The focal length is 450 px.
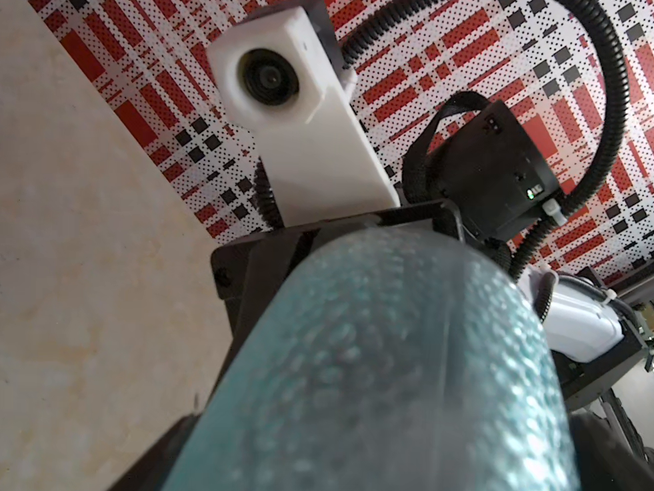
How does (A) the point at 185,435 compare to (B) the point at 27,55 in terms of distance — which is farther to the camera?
(B) the point at 27,55

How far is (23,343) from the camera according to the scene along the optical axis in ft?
1.39

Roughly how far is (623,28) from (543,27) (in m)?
0.12

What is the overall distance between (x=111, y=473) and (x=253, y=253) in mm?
352

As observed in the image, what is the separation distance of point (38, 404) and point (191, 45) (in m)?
0.47

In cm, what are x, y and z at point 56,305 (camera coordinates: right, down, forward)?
(-24.4, 4.7, 46.1)

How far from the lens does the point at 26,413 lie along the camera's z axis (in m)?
0.40

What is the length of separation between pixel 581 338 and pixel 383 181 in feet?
0.95

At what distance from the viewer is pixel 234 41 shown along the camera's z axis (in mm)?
145

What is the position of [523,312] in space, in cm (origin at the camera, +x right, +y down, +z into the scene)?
(4.2, 1.3, 9.2)

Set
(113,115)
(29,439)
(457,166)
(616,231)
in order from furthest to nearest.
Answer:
(616,231)
(113,115)
(29,439)
(457,166)

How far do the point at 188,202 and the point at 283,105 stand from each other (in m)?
0.65

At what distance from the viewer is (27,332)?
43.0cm

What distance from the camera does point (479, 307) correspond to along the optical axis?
0.282 ft

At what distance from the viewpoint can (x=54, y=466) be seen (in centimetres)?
40.2

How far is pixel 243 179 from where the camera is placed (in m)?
0.74

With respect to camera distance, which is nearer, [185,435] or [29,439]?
[185,435]

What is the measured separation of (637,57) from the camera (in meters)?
0.58

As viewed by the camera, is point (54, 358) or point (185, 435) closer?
point (185, 435)

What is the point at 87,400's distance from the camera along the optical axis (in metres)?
0.45

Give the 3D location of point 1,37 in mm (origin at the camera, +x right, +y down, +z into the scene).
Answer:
(-368, -227, 547)

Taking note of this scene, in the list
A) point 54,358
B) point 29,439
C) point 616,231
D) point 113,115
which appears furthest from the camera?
point 616,231

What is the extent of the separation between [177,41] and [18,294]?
39.5 centimetres
